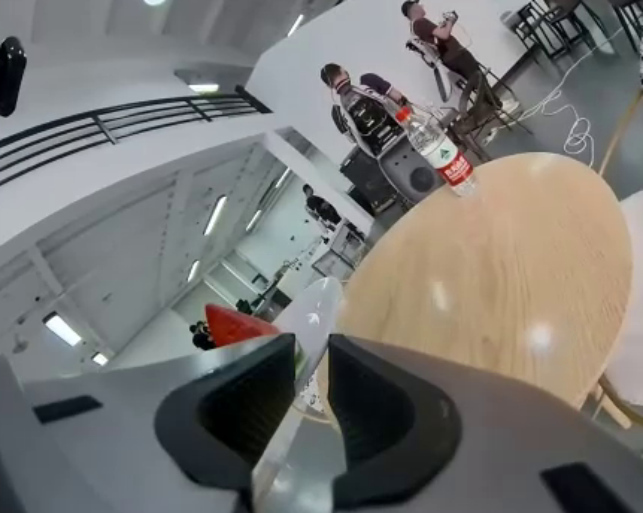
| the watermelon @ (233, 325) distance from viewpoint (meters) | 0.143 |
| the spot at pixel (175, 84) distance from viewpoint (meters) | 2.724 |
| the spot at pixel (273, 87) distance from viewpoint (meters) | 3.332 |
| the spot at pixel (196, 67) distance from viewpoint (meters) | 3.103 |
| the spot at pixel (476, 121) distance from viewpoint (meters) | 1.465 |
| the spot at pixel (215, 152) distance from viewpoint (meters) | 2.473 |
